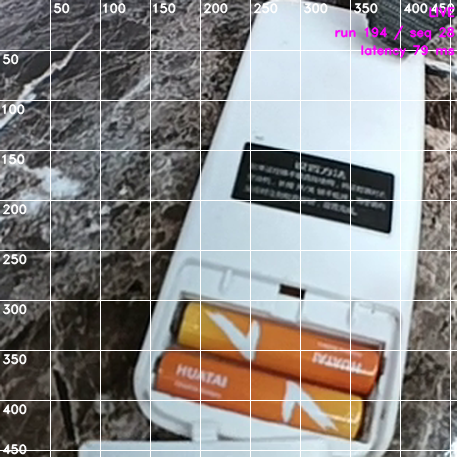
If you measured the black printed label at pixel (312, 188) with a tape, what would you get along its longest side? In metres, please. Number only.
0.037
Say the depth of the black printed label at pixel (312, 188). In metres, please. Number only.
0.112
